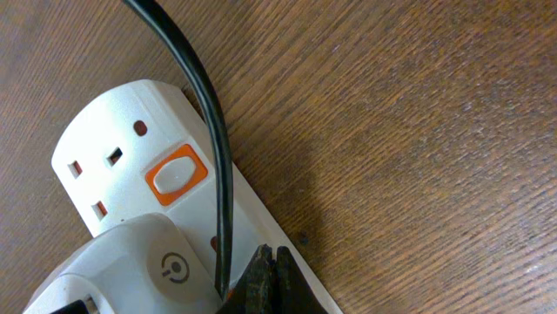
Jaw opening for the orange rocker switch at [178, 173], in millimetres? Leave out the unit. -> 15
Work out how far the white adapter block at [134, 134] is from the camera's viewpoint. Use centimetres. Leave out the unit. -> 11
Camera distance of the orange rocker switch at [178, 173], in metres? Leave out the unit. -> 0.11
